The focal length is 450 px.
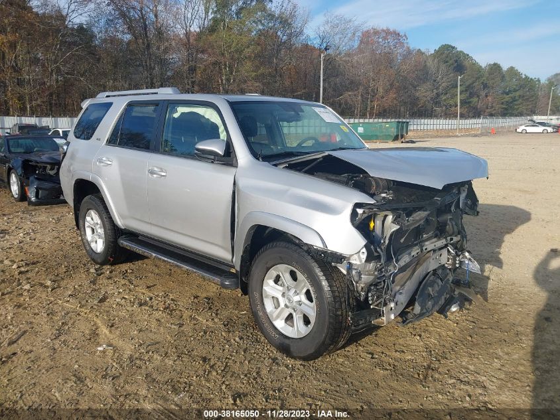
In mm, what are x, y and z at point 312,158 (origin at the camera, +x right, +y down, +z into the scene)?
(276, -437, 3811)

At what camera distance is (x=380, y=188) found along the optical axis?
350cm

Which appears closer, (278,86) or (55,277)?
(55,277)

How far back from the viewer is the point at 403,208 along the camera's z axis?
3.40 metres

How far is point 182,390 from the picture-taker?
120 inches

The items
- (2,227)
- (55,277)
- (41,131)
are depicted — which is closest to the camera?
(55,277)

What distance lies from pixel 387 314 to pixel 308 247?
0.73 metres

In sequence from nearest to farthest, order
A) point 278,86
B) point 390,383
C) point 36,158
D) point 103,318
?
point 390,383, point 103,318, point 36,158, point 278,86

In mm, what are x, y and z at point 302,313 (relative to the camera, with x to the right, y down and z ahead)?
(172, 777, 3342)

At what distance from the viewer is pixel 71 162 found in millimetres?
5713

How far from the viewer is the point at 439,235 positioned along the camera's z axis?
391 cm

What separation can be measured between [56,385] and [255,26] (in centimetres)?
5032

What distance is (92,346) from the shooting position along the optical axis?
11.9 feet

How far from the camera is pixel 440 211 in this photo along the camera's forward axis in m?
3.93

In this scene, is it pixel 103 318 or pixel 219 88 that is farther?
pixel 219 88

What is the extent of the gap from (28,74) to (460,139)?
44436 mm

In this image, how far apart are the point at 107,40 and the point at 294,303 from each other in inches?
1911

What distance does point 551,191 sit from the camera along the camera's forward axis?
34.9 ft

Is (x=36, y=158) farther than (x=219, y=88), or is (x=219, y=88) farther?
(x=219, y=88)

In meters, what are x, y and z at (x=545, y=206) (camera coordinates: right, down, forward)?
(5.35, -0.07, 8.98)

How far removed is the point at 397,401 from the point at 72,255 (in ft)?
15.8

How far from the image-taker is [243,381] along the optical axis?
316cm

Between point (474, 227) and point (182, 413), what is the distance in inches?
235
